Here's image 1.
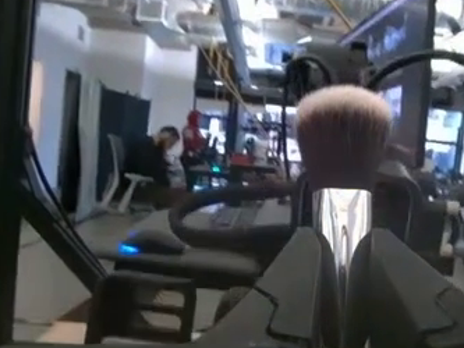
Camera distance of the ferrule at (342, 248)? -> About 0.3ft
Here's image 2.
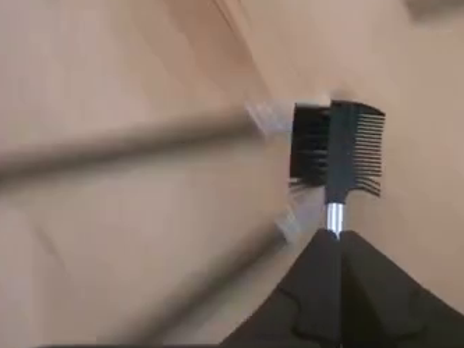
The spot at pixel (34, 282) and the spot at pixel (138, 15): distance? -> About 0.4ft
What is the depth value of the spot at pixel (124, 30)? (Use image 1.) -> About 17.6ft
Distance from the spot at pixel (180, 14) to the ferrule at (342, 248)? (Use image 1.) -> About 18.0ft
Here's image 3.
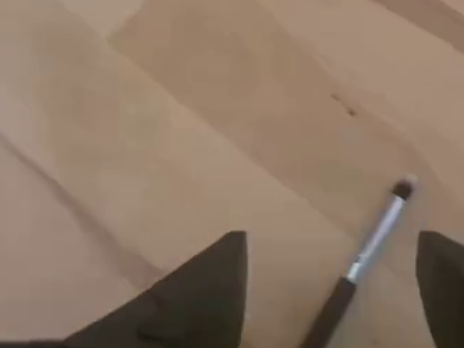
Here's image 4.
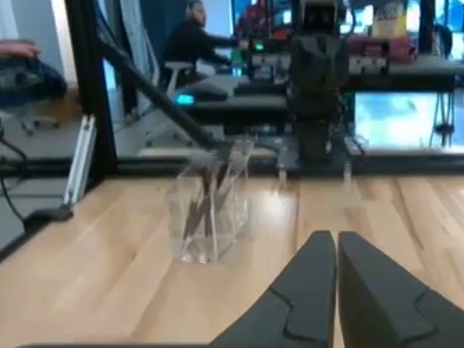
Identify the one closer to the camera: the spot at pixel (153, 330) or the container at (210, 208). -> The spot at pixel (153, 330)
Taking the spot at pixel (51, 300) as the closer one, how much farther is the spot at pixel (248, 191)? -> About 0.8ft
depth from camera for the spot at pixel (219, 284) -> About 1.6ft
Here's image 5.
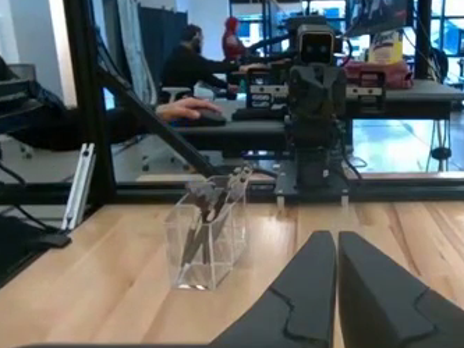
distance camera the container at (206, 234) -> About 1.7ft
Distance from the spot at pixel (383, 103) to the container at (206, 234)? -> About 2.3ft
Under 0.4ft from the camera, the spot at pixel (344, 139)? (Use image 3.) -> No
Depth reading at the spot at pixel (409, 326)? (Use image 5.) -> About 0.2ft
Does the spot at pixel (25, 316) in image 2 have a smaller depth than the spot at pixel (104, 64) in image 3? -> Yes
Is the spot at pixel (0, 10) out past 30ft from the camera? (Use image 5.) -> No
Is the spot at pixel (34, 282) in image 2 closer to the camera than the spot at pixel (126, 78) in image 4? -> Yes
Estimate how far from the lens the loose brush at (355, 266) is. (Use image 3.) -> About 0.5ft
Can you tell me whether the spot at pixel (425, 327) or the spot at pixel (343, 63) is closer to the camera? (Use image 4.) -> The spot at pixel (425, 327)
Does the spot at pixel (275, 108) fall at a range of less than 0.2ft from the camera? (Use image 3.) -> No
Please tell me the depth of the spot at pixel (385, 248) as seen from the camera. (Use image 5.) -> About 1.9ft
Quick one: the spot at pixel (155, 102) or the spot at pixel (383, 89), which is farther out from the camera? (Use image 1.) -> The spot at pixel (155, 102)
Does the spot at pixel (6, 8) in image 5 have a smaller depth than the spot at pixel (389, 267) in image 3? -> No
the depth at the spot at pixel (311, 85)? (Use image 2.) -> About 0.6ft
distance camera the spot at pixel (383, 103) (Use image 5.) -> About 3.5ft
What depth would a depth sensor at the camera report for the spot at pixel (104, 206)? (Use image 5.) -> About 2.7ft
